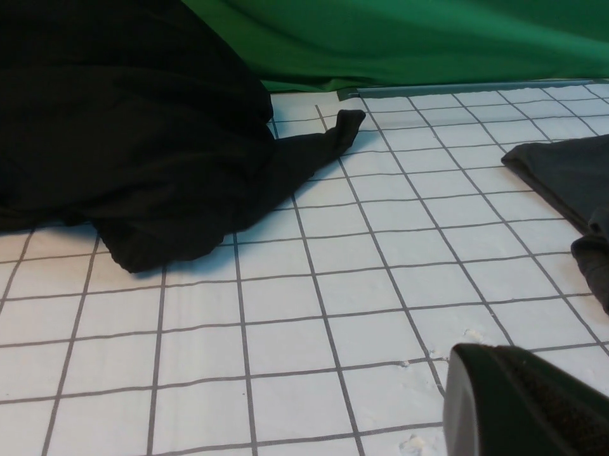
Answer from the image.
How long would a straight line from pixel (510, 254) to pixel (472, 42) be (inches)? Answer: 12.1 in
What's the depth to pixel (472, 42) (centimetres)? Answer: 59.5 cm
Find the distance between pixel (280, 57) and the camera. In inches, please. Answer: 23.2 in
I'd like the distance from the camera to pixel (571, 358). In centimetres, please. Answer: 29.8 cm
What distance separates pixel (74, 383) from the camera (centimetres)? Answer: 28.0 cm
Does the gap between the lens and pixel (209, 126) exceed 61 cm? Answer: no
